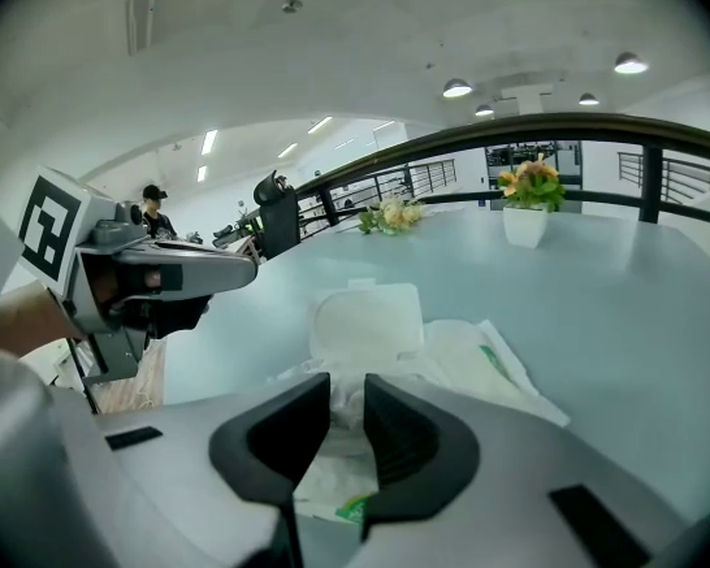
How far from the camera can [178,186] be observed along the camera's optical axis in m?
3.537

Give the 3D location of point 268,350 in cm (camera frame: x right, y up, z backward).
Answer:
(-11.2, -8.6, -23.5)

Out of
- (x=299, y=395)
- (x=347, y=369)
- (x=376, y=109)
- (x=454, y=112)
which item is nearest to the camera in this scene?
(x=299, y=395)

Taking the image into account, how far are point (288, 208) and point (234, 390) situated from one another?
42.89 inches

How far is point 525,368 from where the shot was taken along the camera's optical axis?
115mm

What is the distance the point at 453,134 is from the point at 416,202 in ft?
0.844

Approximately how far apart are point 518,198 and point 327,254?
1.451 ft

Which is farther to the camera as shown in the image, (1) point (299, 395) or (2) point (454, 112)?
(2) point (454, 112)

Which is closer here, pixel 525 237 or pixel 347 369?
pixel 347 369

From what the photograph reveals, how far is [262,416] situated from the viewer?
2.38 inches

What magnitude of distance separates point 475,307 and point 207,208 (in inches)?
238.02

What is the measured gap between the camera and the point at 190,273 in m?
0.112

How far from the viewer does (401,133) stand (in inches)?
159.48

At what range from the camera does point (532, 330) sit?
0.144m

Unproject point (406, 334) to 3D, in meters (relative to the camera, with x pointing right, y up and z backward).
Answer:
(0.038, -0.037, -0.140)

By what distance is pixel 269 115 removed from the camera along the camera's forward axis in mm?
1952

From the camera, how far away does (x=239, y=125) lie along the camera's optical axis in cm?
180.3
